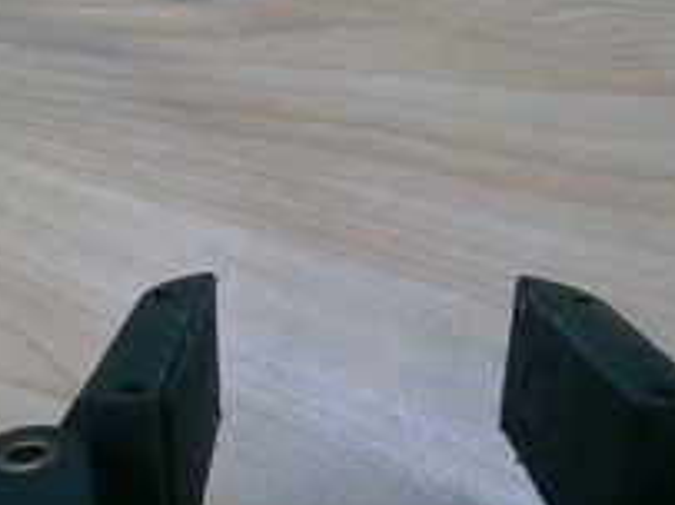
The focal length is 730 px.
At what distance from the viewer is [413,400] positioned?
13.2cm

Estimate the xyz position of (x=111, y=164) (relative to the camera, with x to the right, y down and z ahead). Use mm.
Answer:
(-55, -21, 177)

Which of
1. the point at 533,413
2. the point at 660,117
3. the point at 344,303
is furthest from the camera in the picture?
the point at 660,117

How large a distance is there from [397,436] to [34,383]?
2.79 inches

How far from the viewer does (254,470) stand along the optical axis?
0.124 metres

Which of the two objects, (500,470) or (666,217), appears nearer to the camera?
(500,470)

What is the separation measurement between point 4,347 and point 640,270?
0.426 feet

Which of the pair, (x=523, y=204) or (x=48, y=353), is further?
(x=523, y=204)

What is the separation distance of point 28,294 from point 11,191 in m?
0.034

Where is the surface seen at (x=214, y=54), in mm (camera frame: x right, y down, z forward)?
(-34, -54, 203)

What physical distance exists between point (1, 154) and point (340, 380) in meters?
0.109

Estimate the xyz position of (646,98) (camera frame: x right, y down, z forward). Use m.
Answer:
(0.075, -0.037, 0.183)

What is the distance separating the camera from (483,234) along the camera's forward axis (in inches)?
6.20

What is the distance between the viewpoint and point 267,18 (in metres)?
0.213

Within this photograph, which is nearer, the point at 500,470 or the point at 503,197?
the point at 500,470

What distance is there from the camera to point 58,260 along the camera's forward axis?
15.7 centimetres

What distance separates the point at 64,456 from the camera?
0.064 metres

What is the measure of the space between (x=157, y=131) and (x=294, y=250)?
0.055 m

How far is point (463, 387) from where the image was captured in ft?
0.438

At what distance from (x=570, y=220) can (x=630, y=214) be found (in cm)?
1.3

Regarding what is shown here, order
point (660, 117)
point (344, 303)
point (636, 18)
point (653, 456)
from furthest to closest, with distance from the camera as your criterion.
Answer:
1. point (636, 18)
2. point (660, 117)
3. point (344, 303)
4. point (653, 456)

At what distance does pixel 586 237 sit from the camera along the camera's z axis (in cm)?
15.6

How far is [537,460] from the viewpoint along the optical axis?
0.092 meters
